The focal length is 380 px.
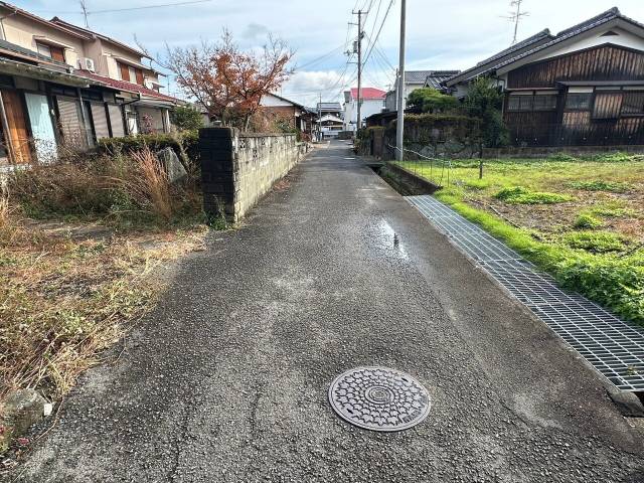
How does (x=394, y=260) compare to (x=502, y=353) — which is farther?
(x=394, y=260)

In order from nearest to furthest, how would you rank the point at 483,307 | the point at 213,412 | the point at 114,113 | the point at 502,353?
the point at 213,412
the point at 502,353
the point at 483,307
the point at 114,113

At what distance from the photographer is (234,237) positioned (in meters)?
5.75

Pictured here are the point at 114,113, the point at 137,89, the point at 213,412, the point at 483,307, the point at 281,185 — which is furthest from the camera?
the point at 137,89

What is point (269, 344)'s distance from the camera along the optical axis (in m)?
2.96

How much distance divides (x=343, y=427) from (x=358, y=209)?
6.19 metres

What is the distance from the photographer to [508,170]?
13.3 m

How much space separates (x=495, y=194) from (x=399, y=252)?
492cm

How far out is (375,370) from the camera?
265cm

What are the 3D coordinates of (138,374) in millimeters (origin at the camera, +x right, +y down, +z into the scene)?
(-1243, 903, 2568)

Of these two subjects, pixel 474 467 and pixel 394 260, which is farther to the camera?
pixel 394 260

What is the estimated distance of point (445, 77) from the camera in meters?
30.0

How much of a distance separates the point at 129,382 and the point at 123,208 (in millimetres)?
4593

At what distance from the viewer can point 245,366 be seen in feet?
8.79

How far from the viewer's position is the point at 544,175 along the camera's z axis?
11.8m

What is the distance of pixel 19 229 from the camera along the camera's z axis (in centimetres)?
504

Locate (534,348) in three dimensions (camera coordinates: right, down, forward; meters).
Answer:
(1.63, 0.82, 2.91)

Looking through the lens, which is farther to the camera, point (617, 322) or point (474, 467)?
point (617, 322)

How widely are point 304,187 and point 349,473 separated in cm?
969

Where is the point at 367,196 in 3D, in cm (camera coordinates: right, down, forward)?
(117, -114, 966)

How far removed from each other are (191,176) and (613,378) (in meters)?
6.68

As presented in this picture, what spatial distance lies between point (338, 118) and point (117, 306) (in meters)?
77.7

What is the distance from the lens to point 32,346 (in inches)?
103
